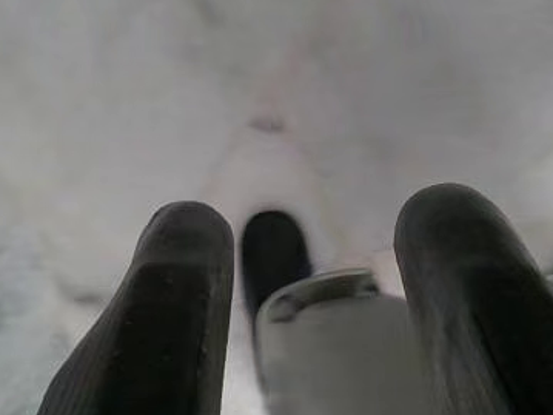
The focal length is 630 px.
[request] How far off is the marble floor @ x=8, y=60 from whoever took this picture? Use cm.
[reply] 63.7
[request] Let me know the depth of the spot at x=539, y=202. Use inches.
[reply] 24.7
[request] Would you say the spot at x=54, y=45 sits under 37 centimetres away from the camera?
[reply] No
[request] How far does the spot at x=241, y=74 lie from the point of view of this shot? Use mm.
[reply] 627
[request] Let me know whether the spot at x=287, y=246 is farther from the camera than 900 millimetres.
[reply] No
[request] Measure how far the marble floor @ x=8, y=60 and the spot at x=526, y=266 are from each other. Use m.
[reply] 0.654
